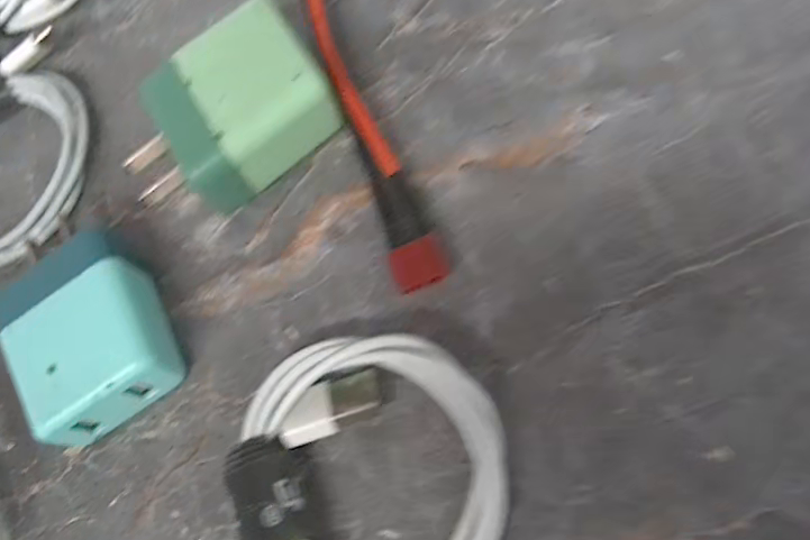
**Question:** Planning a pinch grasp on the teal adapter located at [79, 317]: how wide is it? Reply in plain English.
**Answer:** Measured across, the teal adapter located at [79, 317] comes to 4.5 cm.

